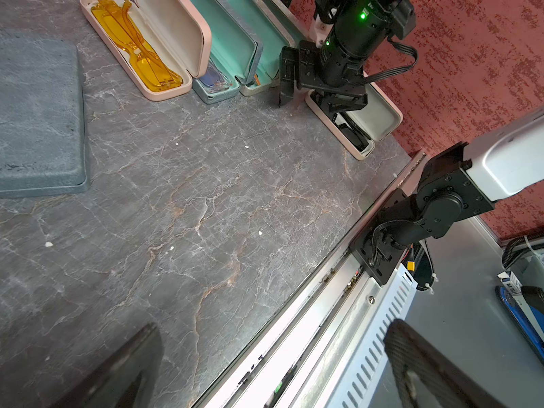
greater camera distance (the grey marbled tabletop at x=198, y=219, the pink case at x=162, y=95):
the pink case
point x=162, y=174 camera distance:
0.27 m
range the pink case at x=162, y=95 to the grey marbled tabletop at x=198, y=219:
0.17 m
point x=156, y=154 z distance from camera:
0.27 m
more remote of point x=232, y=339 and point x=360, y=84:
point x=360, y=84
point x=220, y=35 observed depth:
0.35 m
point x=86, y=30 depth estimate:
0.31 m
